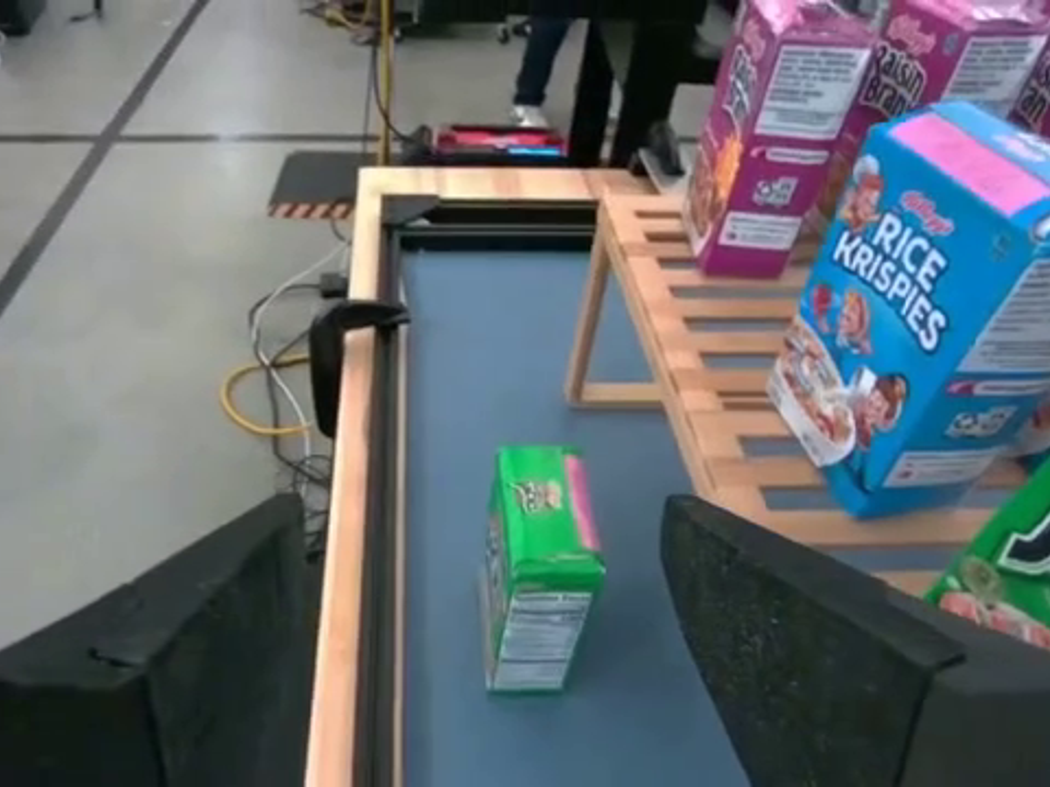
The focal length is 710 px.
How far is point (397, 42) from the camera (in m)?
3.358
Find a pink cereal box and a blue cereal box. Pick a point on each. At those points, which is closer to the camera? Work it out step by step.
Pink cereal box: at (797, 55), depth ≈ 29.2 cm
Blue cereal box: at (957, 298), depth ≈ 20.3 cm
Compare the depths: 20.3 < 29.2
Closer to the camera: blue cereal box
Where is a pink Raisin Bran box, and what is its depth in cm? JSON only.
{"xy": [957, 47], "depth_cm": 30.3}
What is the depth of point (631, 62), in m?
1.007
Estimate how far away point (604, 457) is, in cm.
50.2
